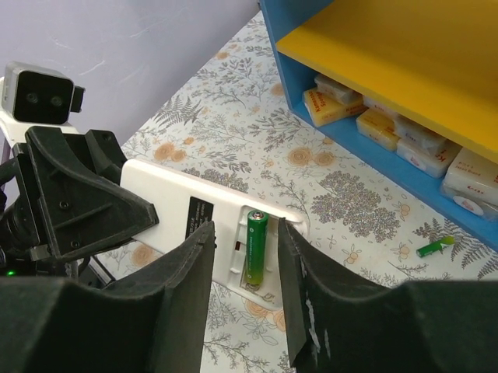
Question: How much further along its pointing direction must the tool tip go to reach the level of the black label in centimetres? Roughly is fine.
Answer: around 2 centimeters

Question: Along the viewing direction, how far away is the green battery @ (257, 217) in centimetres? Roughly is fine.
Answer: around 15 centimeters

Question: Sideways distance, fingertips to the black label in centimetres? Roughly is fine.
Answer: left by 3 centimeters

